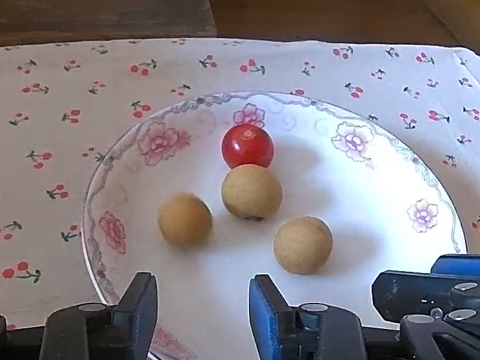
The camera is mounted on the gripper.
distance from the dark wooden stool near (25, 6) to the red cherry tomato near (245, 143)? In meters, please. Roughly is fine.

approx. 0.27m

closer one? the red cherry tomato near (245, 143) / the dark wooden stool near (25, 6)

the red cherry tomato

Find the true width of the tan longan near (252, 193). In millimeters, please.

approx. 30mm

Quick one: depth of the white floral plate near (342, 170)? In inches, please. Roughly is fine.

approx. 11in

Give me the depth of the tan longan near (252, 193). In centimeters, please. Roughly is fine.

approx. 24cm

